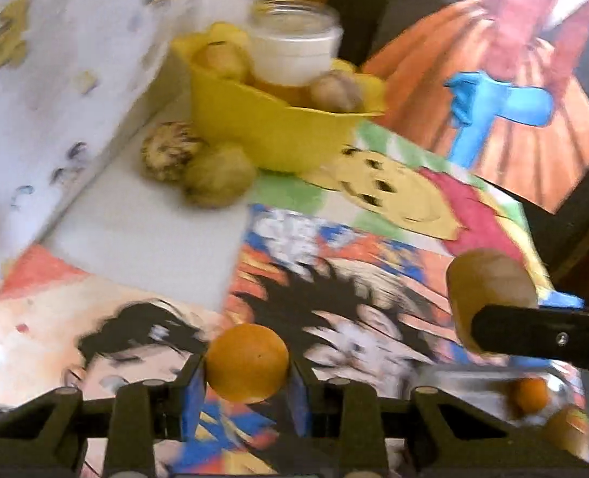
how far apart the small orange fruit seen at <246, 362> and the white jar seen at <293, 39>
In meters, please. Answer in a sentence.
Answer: The distance is about 0.266 m.
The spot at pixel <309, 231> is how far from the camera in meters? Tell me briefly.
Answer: Maybe 0.341 m.
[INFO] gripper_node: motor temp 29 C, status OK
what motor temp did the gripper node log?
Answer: 29 C
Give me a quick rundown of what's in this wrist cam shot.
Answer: A dark gripper at the bottom is around a small round orange item, above a surface covered in colourful cartoon prints. Behind it is a yellow container holding a jar and some roundish items, with two more brownish items beside it. On the right, another dark gripper-like part is next to a yellowish roundish object, above a grey dish with an orange item in it.
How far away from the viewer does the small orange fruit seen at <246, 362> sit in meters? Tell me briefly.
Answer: Estimated at 0.135 m.
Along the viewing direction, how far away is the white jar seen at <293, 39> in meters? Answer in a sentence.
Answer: That's 0.301 m.
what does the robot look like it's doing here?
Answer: Picking up a small orange item
